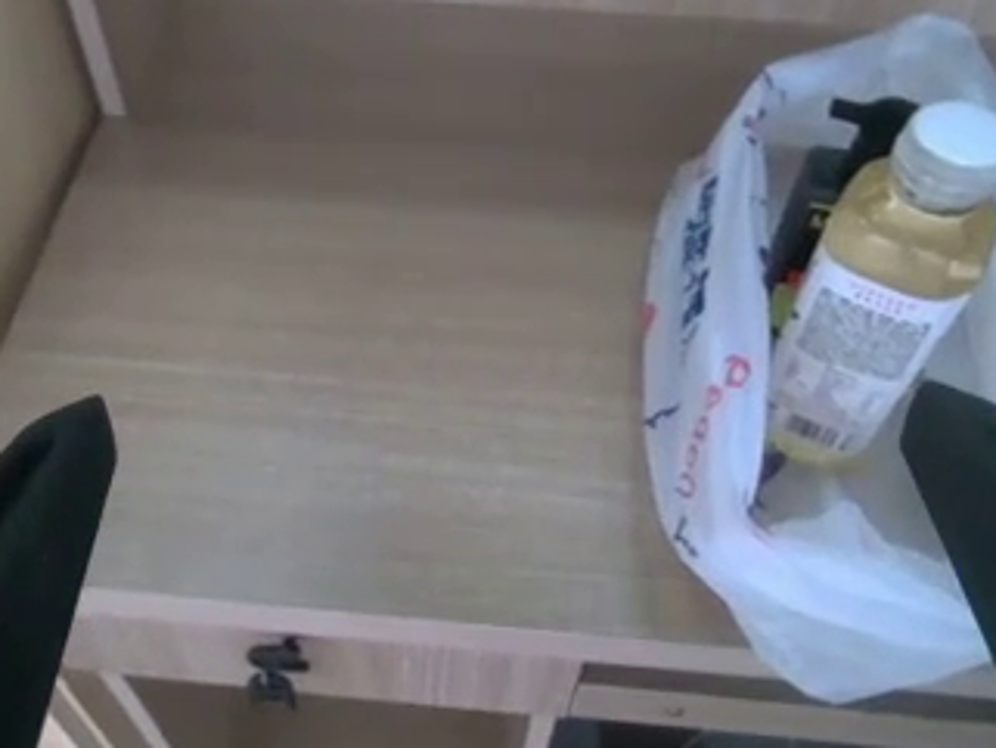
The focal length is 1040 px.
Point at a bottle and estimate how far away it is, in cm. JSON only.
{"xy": [916, 221], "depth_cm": 38.8}
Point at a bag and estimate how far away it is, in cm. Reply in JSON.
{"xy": [814, 554], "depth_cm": 37.5}
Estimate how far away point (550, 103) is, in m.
0.657
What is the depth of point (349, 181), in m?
0.615
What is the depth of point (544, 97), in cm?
66.1
